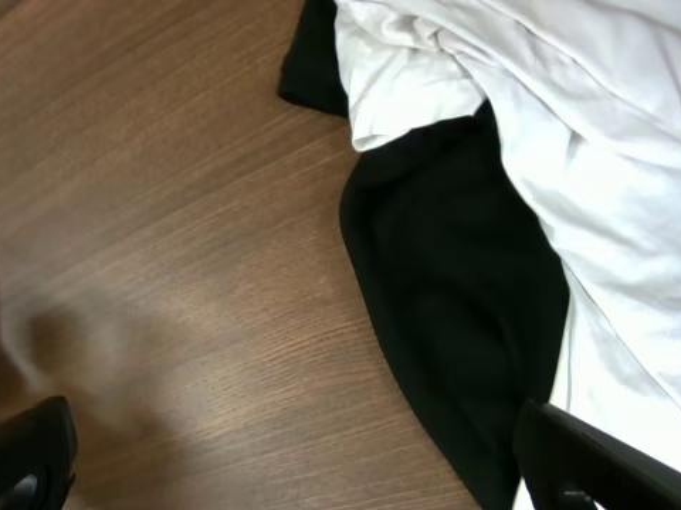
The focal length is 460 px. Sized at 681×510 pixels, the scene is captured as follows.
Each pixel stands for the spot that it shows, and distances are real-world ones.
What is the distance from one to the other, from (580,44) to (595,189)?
0.07m

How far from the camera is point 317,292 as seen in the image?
28.3cm

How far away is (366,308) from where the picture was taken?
0.25 metres

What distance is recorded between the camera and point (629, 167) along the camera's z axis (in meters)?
0.23

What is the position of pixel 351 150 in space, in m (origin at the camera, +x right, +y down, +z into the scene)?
(0.006, -0.064, 0.283)

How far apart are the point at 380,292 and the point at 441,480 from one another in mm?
112

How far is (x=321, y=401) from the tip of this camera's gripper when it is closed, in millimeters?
191

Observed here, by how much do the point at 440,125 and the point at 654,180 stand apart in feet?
0.34

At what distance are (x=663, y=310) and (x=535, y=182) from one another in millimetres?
84

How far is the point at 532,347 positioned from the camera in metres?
0.23

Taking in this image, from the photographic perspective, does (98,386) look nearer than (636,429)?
No

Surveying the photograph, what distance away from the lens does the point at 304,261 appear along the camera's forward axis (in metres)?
0.29

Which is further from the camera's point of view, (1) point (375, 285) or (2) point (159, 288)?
(2) point (159, 288)

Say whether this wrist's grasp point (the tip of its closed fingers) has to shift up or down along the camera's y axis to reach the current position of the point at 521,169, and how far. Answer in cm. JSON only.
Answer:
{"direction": "up", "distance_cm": 7.7}

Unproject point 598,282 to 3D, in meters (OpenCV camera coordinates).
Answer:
(0.126, 0.014, 0.235)

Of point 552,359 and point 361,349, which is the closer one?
point 552,359

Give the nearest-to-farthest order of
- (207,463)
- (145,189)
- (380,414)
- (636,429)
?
(636,429) < (380,414) < (207,463) < (145,189)

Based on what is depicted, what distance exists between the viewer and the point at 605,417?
0.23 m

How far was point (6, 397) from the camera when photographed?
0.34m

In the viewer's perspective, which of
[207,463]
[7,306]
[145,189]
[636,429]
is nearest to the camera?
[636,429]

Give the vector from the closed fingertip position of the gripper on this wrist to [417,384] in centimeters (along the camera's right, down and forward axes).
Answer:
(4.7, 3.3, 14.8)

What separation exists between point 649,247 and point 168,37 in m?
0.33

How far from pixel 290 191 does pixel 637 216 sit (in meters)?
0.19

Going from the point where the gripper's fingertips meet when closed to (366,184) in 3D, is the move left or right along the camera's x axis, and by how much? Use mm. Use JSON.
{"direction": "right", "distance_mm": 21}

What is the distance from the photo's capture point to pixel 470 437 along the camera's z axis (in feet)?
0.80

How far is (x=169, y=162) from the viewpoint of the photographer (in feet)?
1.03

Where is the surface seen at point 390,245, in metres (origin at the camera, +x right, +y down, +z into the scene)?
(0.026, -0.005, 0.247)
